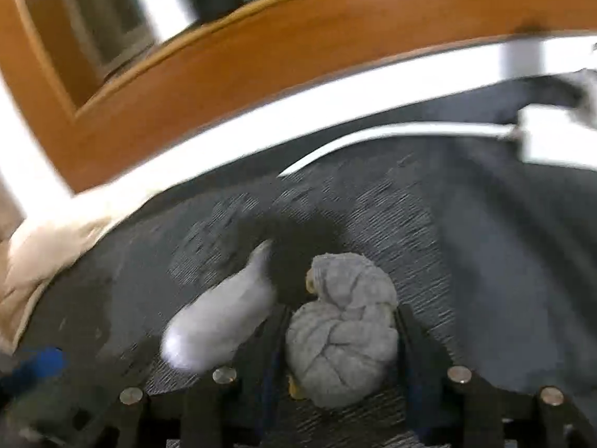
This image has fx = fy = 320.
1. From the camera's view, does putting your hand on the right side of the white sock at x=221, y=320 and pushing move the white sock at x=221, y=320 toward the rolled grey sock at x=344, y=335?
no
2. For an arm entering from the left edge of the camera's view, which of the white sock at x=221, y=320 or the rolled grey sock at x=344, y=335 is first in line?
the white sock
